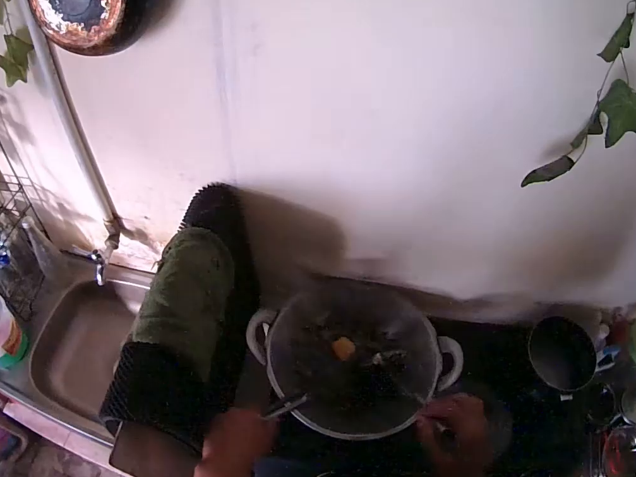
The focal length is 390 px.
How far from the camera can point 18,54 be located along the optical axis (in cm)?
44.0

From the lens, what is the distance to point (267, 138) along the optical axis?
552 millimetres

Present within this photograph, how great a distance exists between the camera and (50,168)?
2.206 feet

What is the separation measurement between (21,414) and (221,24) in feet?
4.601

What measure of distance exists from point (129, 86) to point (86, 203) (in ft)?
1.154

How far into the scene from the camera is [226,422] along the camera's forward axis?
0.486 metres

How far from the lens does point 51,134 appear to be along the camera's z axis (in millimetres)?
590

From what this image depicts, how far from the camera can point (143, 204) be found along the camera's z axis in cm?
70.9

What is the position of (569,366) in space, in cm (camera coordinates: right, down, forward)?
(52.3, 27.6, 65.1)

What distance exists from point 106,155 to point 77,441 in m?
1.016

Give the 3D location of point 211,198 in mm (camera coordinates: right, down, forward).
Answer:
(-179, -66, 634)

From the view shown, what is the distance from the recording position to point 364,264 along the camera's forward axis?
717 millimetres

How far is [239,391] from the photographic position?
531 mm

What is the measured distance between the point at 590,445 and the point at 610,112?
73.4cm

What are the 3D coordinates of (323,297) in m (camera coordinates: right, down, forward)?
(0.012, 0.112, 0.736)

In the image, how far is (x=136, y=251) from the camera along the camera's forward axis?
854 millimetres

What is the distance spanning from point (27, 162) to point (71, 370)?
566mm
